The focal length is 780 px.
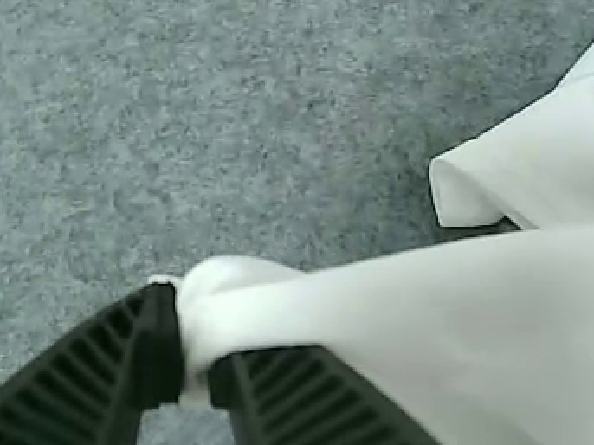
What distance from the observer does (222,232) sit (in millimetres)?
315

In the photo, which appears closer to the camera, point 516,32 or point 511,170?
point 511,170

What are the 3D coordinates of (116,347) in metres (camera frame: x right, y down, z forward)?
(-0.026, 0.018, 0.114)

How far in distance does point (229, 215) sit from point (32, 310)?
0.293ft

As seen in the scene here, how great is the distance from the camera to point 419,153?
1.036 feet

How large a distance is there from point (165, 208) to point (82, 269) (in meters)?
0.042

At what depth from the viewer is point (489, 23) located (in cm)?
32.9

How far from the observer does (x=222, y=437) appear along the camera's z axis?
29.1 cm

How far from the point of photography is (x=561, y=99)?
27.7 cm

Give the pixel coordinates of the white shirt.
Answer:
[513,312]

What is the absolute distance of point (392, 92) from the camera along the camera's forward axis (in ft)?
1.066

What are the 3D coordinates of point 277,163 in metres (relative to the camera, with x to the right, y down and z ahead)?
(-0.008, -0.024, 0.321)

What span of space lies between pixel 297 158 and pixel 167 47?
0.081 m

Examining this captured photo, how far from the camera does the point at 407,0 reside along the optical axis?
1.103 feet

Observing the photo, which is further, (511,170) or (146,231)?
(146,231)

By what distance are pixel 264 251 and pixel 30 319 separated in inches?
3.89

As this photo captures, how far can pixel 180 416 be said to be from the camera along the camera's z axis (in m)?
0.295

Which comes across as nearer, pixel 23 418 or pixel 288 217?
pixel 23 418
